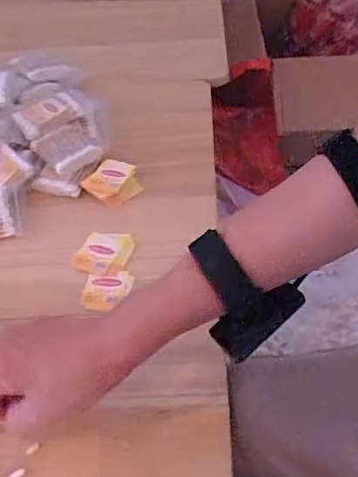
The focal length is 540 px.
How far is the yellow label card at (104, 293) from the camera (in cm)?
52.6
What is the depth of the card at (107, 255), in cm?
55.4
